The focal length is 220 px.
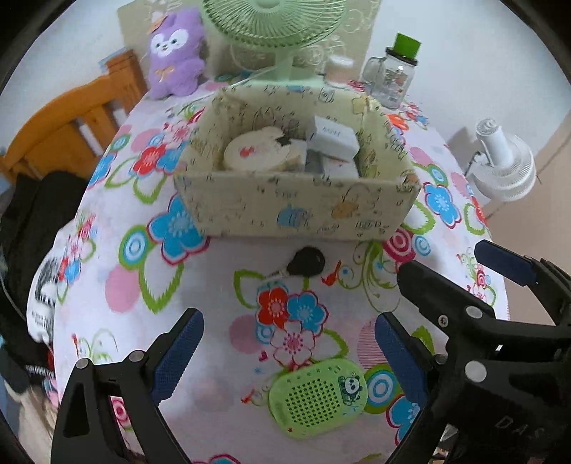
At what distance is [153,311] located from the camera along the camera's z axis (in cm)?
19.1

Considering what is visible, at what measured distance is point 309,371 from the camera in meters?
0.176

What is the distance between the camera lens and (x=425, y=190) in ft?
0.935

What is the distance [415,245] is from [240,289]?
21.7cm

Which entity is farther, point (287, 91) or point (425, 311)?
point (287, 91)

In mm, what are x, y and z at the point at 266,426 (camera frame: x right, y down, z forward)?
(-21, 169, 158)

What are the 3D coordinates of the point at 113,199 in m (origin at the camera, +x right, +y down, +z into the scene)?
(-0.254, -0.073, 0.239)

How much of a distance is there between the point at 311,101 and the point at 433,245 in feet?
0.787

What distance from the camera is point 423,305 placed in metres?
0.077

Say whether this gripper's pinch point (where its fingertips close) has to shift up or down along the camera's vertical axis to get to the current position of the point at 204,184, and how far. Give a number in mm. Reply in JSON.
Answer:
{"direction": "up", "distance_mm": 81}

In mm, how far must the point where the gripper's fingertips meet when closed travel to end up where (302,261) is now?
96

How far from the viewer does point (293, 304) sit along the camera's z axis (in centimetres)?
20.7

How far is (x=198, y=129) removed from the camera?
163mm

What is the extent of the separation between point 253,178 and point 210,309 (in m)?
0.132

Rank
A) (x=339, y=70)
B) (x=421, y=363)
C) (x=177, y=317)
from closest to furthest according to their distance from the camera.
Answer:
(x=421, y=363) → (x=177, y=317) → (x=339, y=70)

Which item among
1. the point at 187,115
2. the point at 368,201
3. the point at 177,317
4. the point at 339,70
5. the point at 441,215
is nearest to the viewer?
the point at 368,201

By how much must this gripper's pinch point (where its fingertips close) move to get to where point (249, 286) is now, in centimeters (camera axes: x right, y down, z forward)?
(-3.7, 0.2, 8.1)

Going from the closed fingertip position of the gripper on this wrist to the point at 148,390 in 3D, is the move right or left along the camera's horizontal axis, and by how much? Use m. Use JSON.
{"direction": "left", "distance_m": 0.047}

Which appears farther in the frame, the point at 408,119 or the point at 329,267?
the point at 408,119

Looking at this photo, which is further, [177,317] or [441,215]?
[441,215]

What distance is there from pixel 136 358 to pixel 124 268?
0.632 feet

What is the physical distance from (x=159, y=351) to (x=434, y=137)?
0.557 m

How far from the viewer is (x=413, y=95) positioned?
454mm

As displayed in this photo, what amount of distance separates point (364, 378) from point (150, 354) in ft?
0.614

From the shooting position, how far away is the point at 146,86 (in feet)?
1.177

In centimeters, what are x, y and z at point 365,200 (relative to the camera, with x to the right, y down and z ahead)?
(6.0, -3.8, 15.8)

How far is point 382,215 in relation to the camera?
0.579ft
